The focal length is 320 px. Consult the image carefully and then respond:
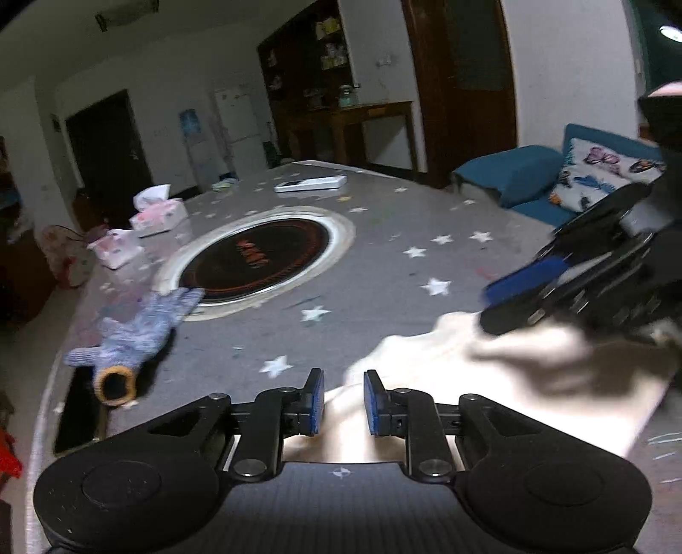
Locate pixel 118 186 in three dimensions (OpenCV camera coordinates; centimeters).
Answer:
(-322.0, -163.0, 349.1)

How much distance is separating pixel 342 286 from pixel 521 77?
193.5cm

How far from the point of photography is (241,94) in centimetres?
358.0

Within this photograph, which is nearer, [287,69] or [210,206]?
[210,206]

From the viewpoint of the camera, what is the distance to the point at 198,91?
138.73 inches

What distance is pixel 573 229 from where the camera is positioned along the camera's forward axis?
161 millimetres

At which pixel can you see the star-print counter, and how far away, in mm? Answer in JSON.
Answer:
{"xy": [383, 272], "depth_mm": 339}

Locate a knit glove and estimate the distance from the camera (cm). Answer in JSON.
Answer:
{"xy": [136, 333], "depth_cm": 29.3}

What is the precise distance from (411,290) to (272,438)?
0.25 metres

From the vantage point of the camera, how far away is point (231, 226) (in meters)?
0.57

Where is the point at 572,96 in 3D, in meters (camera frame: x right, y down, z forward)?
(1.235, -1.097, 1.091)

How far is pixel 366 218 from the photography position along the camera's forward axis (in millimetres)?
469

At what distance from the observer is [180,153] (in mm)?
3830

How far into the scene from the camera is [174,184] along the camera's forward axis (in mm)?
3983

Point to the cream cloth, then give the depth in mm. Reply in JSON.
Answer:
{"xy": [489, 383], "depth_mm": 178}

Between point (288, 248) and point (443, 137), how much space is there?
2296mm

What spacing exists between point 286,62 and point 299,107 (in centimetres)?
71.6

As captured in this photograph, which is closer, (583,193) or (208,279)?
(208,279)

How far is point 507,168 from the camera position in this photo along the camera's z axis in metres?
1.07

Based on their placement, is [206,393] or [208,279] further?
[208,279]
